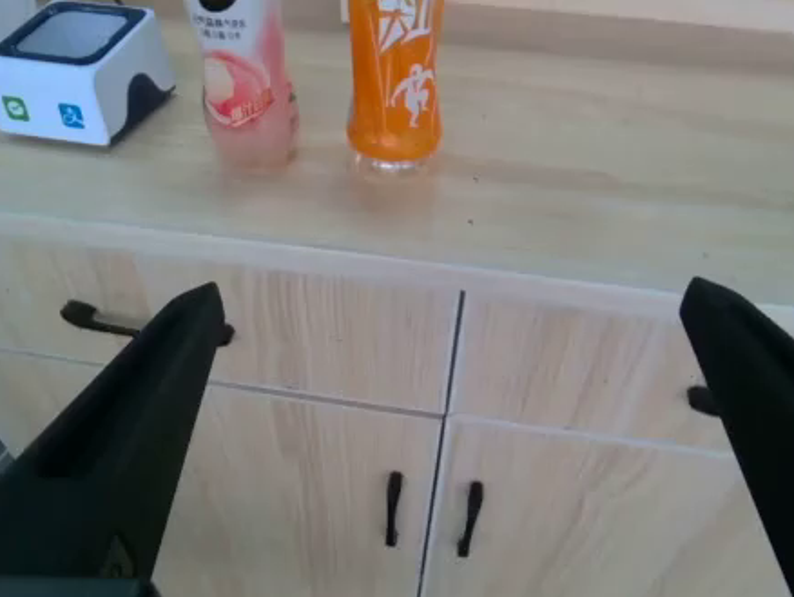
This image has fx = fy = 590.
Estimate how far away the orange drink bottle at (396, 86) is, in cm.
39.6
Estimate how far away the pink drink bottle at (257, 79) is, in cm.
38.9
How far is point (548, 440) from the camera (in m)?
0.477
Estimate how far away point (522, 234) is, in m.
0.391
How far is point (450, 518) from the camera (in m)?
0.603
